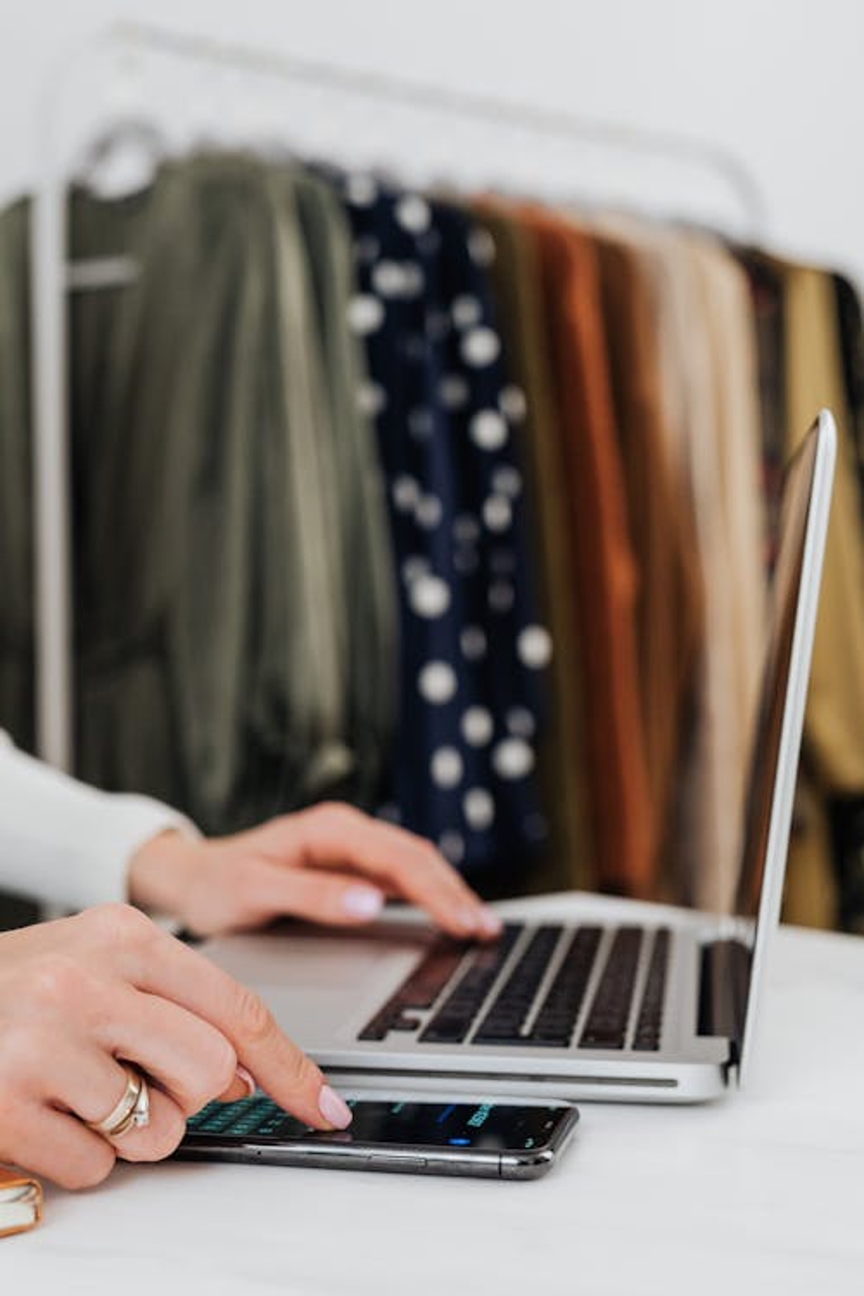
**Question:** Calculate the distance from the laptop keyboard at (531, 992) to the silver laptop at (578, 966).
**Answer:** roughly 5.0 cm

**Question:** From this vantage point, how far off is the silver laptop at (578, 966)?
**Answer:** roughly 96.8 cm

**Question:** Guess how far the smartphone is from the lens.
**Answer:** roughly 80.4 cm

